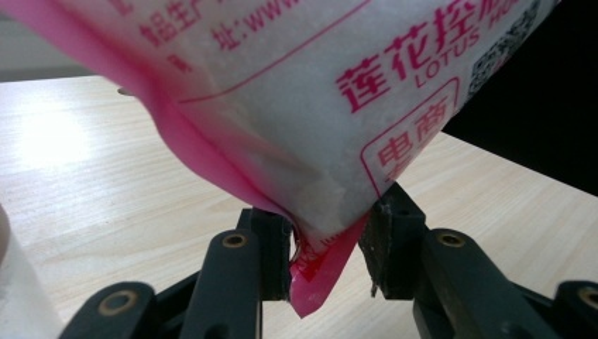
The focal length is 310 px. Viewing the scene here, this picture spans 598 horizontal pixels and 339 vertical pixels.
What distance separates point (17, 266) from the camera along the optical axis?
0.482ft

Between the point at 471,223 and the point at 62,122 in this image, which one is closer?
the point at 471,223

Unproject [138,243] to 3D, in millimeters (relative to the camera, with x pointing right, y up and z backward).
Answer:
(-87, -40, -164)

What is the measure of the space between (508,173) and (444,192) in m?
0.078

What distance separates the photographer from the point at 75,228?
17.0cm

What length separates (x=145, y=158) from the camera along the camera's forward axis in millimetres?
234

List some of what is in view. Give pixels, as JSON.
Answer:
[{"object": "bag", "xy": [310, 141]}]

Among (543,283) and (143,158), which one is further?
(143,158)

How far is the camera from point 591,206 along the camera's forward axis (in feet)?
0.758

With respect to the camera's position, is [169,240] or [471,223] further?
[471,223]

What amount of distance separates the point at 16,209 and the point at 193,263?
0.381 ft

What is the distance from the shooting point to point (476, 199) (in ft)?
0.738

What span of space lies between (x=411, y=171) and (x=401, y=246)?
0.191 metres

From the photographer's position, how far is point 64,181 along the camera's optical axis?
0.664ft

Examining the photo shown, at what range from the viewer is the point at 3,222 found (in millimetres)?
169

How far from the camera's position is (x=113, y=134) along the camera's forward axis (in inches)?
10.19

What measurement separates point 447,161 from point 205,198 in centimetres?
20.7

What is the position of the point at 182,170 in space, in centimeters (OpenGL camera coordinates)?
(-8.6, 0.0, -22.5)
